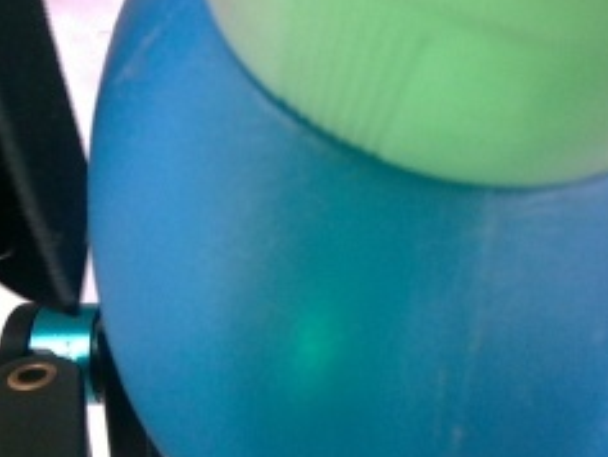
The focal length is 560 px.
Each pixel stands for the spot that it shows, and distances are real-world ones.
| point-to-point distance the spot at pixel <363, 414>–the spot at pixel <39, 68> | 4.9 cm |
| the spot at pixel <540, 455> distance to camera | 5.2 cm |
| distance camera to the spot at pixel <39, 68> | 5.8 cm |
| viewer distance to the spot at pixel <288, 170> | 4.7 cm |
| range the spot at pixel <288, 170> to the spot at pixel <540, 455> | 3.4 cm |
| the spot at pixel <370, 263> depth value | 4.8 cm |
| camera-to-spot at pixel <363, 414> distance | 5.0 cm |
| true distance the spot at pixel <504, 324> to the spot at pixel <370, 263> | 1.3 cm |
